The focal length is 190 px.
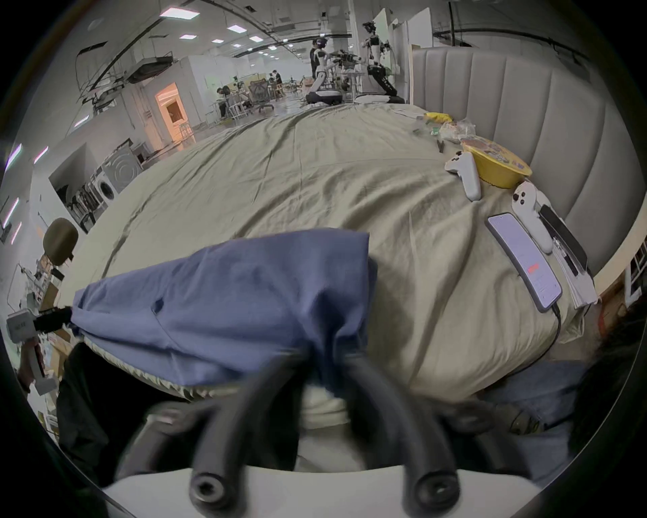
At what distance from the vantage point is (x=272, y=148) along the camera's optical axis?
0.454 meters

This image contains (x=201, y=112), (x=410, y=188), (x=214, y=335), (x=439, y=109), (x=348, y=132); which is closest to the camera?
(x=214, y=335)

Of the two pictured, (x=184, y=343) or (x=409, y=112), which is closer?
(x=184, y=343)

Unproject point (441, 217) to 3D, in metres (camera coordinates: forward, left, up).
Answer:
(0.234, -0.167, 0.059)

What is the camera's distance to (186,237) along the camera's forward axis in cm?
27.1

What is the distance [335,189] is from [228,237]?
18.0 centimetres

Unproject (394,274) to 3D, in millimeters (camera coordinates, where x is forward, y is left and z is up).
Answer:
(191, -74, -16)

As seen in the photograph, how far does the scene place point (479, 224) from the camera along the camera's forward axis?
22.1cm

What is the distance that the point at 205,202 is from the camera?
331 mm

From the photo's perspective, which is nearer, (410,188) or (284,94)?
(410,188)

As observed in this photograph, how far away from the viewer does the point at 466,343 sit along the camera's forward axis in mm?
136

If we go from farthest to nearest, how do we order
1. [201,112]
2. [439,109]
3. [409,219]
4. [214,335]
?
1. [201,112]
2. [439,109]
3. [409,219]
4. [214,335]

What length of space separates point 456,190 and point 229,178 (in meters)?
0.466

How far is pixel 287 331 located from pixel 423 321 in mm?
122

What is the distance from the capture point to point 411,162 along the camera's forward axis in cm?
33.3

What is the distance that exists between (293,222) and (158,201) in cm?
46.7

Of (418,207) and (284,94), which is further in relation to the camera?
(284,94)

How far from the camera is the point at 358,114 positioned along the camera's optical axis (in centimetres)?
61.5

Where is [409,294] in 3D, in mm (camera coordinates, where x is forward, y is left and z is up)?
(175, -85, -35)

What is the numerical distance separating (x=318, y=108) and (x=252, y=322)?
1.049m

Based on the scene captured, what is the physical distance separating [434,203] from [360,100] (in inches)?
109.34

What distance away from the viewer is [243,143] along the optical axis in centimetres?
54.6

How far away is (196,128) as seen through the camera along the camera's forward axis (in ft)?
15.479
